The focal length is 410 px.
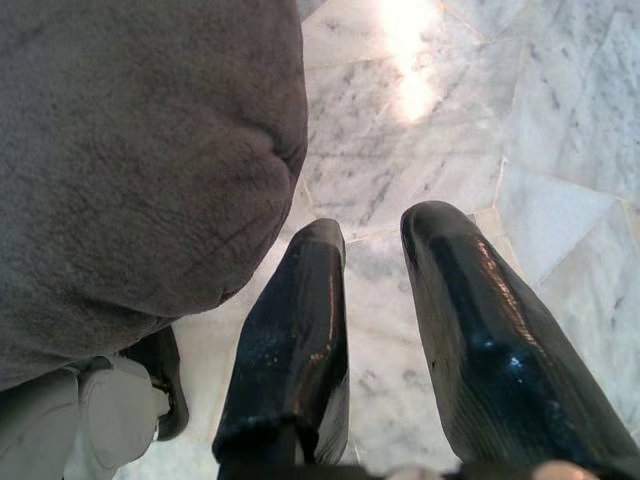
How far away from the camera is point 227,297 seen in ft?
0.444

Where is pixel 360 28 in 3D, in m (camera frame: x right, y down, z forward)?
(0.079, -0.365, 0.710)

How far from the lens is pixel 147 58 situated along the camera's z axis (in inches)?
3.69

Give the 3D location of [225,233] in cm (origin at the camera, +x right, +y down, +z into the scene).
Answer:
(-2.5, 0.0, 11.0)

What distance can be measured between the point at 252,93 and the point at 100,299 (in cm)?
6.7

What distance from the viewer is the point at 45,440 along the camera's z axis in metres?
0.242

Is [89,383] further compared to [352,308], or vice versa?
[352,308]

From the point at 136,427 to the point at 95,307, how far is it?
31.8cm

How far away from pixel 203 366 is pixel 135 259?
576mm

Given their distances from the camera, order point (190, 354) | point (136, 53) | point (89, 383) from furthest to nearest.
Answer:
point (190, 354) > point (89, 383) > point (136, 53)

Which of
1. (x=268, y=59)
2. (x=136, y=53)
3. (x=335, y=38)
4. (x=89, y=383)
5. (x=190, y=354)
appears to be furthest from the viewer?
(x=335, y=38)

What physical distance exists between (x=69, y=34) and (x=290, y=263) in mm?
71

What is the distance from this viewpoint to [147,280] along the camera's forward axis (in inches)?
4.02

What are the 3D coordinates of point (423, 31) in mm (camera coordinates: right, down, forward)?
(198, -371, 732)

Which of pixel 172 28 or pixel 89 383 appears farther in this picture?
pixel 89 383

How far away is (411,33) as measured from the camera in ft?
2.384

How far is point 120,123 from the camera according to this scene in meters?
0.092

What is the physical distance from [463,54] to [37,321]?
81.0 cm

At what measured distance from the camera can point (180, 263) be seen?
10.4 centimetres

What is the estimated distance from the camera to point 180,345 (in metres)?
0.623

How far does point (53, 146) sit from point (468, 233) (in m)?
0.090

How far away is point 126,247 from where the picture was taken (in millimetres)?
96
